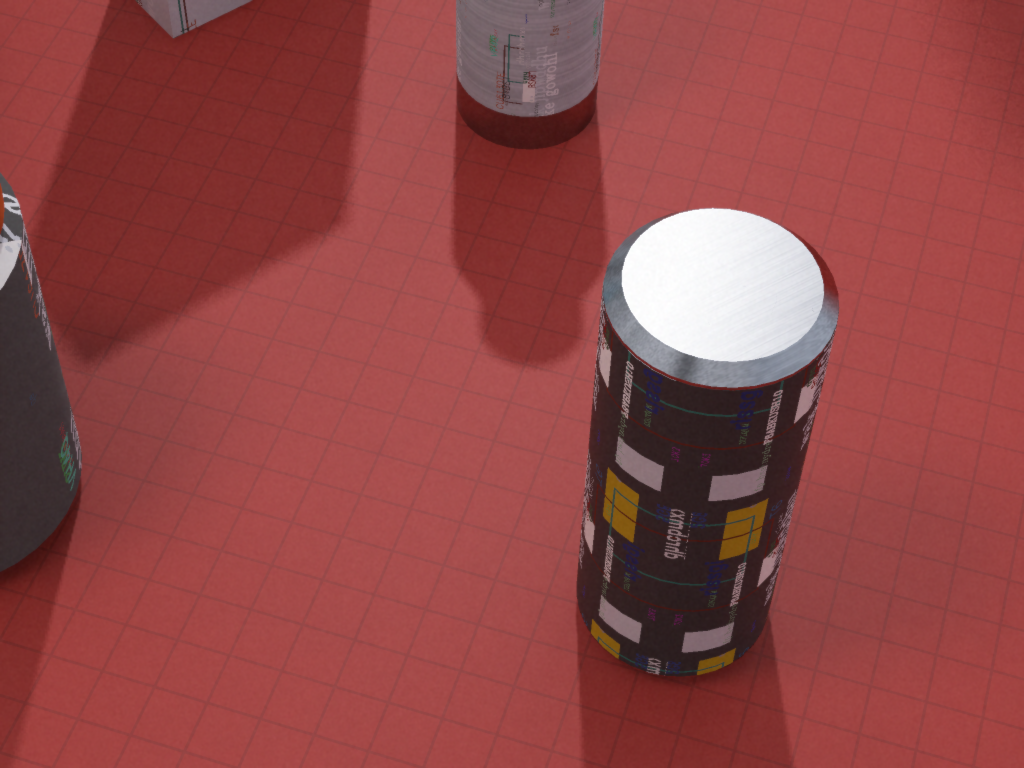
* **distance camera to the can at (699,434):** 17.3 inches
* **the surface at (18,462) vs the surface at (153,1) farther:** the surface at (153,1)
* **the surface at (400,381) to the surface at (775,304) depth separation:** 6.1 inches
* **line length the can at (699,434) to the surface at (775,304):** 1.3 inches
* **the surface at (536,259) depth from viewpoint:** 24.4 inches
